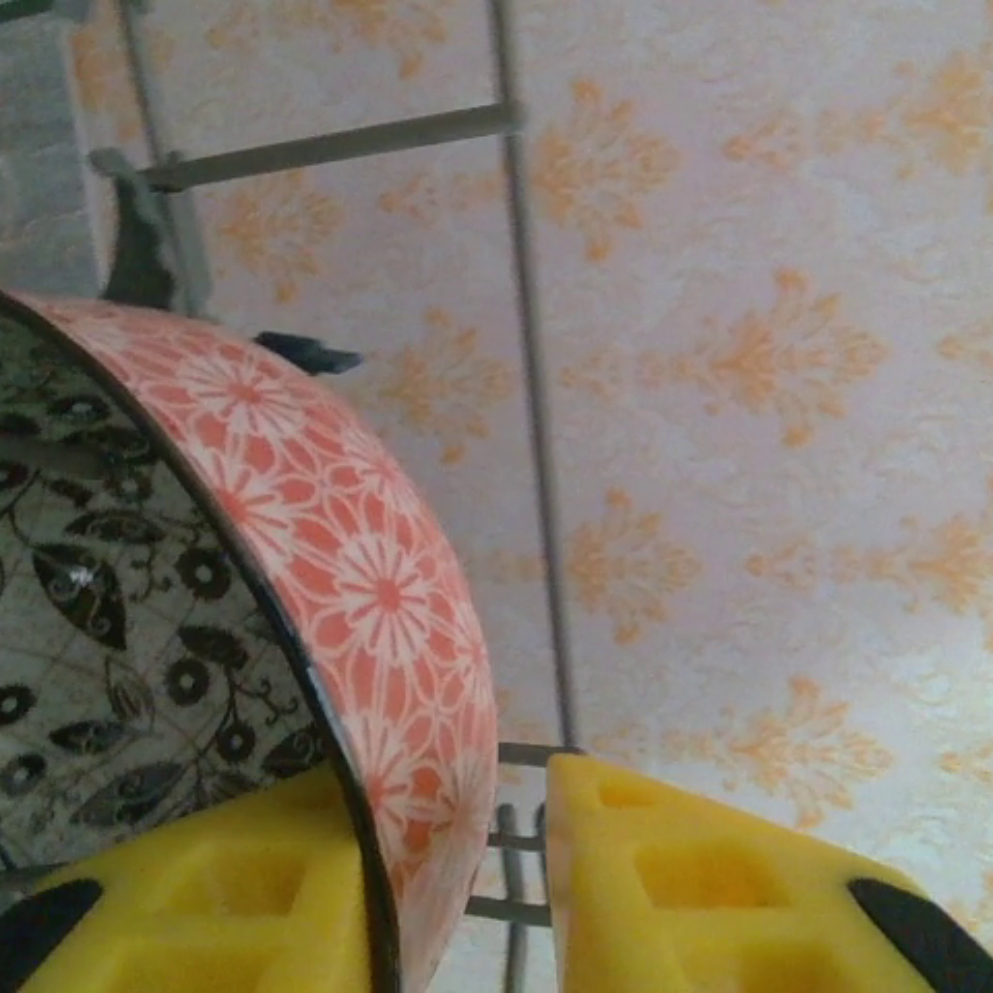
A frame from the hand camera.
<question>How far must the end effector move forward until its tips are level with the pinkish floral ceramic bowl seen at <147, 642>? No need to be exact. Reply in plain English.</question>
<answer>Looking down the gripper's axis, the fingertips are behind the pinkish floral ceramic bowl seen at <147, 642> by 2in.</answer>
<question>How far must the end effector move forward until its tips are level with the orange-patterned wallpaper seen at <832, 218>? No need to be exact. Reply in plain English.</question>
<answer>Looking down the gripper's axis, the fingertips are behind the orange-patterned wallpaper seen at <832, 218> by 8in.</answer>
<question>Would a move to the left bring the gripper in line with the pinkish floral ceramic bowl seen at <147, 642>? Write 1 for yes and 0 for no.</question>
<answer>1</answer>
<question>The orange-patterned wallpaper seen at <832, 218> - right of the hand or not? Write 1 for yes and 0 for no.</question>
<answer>1</answer>
